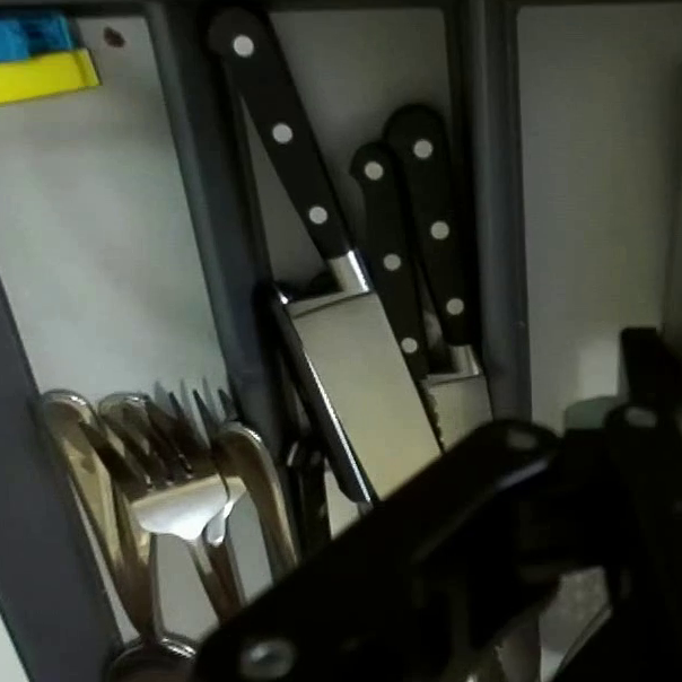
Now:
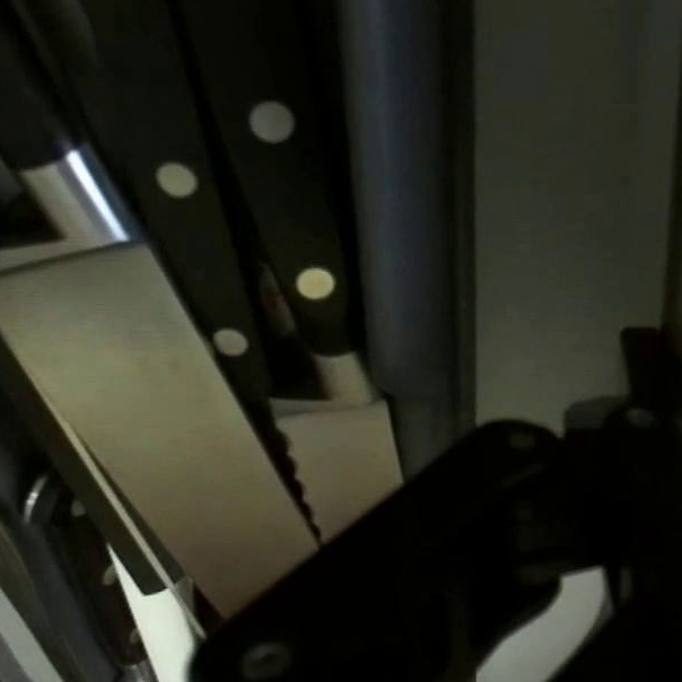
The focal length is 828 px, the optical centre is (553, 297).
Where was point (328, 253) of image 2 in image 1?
[461, 291]
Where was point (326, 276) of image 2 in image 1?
[460, 302]
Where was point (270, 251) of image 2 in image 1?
[434, 291]
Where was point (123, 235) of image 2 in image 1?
[366, 288]
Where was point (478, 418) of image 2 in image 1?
[531, 397]
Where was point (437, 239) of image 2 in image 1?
[512, 281]
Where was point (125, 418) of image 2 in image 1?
[355, 391]
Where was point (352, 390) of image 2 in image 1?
[469, 367]
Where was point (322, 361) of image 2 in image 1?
[454, 350]
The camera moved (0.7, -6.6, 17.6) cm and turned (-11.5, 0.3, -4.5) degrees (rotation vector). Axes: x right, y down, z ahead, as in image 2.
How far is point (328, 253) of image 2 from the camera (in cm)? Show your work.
Match in image 1: (461, 291)
Lens distortion: small
With the camera's turn undone = (461, 291) rotated by (11.5, -0.3, 4.5) degrees = (462, 115)
Parallax in y = 115 - 253 = -138 px
Pixels from centre = 115 - 297 = -182 px
Depth = (focal length * move down - pixels from centre * move ahead) / parallax = (828 * (-6.6) - (-182) * 17.6) / (-138) = (-5464.8 - (-3203.2)) / (-138) = -2261.6 / (-138) = 16.4 cm
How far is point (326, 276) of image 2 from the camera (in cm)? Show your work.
Match in image 1: (460, 302)
Lens distortion: small
With the camera's turn undone = (460, 302) rotated by (11.5, -0.3, 4.5) degrees = (460, 126)
Parallax in y = 126 - 276 = -150 px
Pixels from centre = 126 - 297 = -171 px
Depth = (focal length * move down - pixels from centre * move ahead) / parallax = (828 * (-6.6) - (-171) * 17.6) / (-150) = (-5464.8 - (-3009.6)) / (-150) = -2455.2 / (-150) = 16.4 cm
